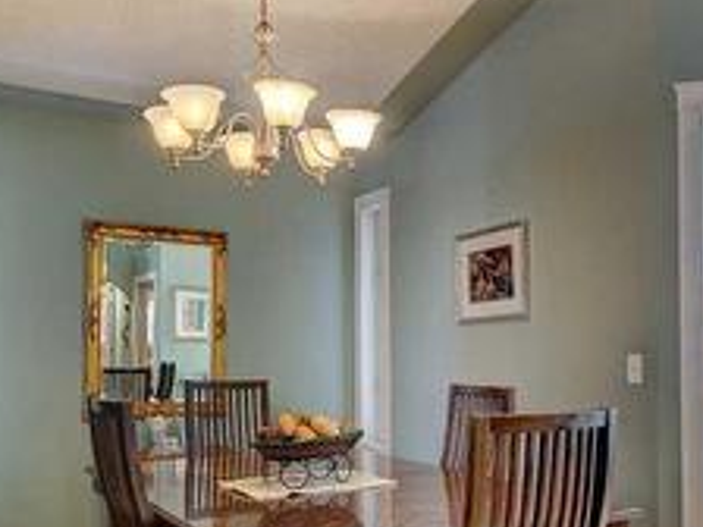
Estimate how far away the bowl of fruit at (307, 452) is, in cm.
229.5
